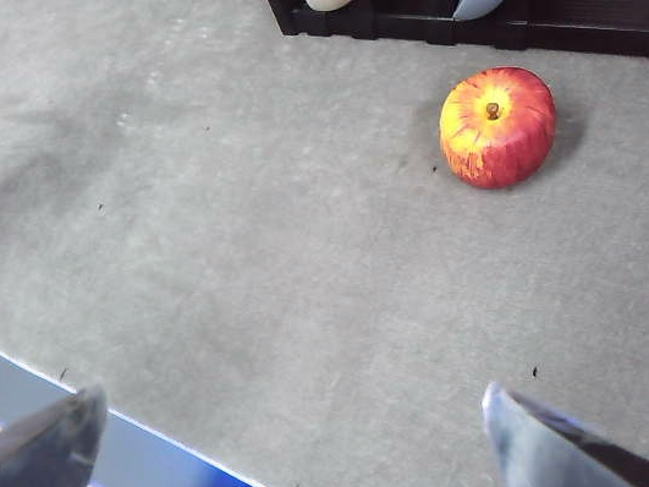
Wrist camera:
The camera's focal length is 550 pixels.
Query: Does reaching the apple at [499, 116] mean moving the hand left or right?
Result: Right.
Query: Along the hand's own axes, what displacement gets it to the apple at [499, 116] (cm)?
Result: Right by 12.2 cm, up by 5.0 cm and forward by 23.8 cm.
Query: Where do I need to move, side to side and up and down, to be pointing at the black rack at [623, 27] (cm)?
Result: Right by 22.5 cm and up by 10.5 cm.
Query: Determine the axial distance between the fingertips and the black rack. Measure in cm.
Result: 30.6 cm.
